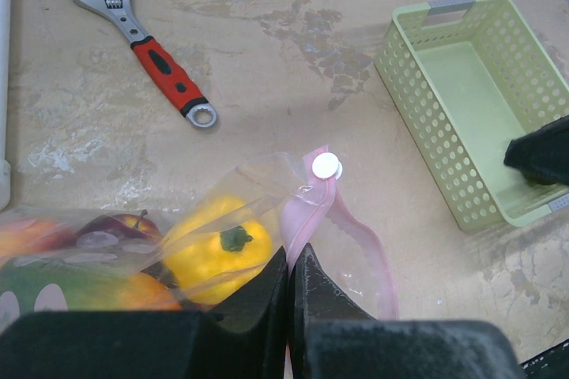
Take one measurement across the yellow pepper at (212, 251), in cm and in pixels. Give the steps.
True size ≈ 6.5 cm
Endpoints: (176, 280), (254, 220)
Size in the image = √((254 - 176)² + (280 - 220)²) = 98 px
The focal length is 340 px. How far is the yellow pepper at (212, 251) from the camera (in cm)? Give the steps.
Distance from the camera = focal length × true size / size in the image = 340 × 6.5 / 98 = 22.6 cm
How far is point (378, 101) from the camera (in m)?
0.468
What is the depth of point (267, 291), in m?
0.090
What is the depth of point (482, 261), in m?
0.427
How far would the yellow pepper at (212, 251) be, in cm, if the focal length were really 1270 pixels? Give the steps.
Distance from the camera = focal length × true size / size in the image = 1270 × 6.5 / 98 = 84.2 cm
